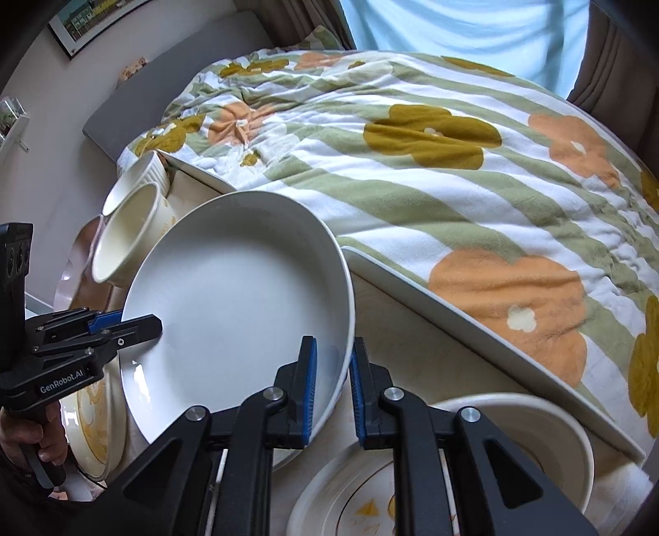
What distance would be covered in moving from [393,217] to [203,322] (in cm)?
30.6

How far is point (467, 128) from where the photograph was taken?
412 mm

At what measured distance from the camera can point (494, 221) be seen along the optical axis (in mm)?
327

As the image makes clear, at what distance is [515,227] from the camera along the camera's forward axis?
12.45 inches

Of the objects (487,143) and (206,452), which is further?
(487,143)

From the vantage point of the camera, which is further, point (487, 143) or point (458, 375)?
point (487, 143)

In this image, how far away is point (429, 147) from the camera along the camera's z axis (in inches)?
16.45

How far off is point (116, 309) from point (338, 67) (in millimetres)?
924

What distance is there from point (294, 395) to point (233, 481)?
0.038 m

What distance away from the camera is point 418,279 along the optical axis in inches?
13.02

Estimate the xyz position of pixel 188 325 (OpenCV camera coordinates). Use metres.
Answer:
(-0.102, 0.032, 0.160)

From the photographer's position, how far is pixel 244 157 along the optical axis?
0.601 meters

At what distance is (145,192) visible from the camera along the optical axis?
20.0 cm

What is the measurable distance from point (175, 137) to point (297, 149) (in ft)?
1.668

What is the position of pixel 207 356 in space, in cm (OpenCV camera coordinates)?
(-8.1, 4.9, 14.8)

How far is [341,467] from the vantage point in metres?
0.093

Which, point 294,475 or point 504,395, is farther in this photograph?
point 294,475

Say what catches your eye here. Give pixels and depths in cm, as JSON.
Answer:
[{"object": "floral blanket", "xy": [432, 164], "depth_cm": 40.2}]
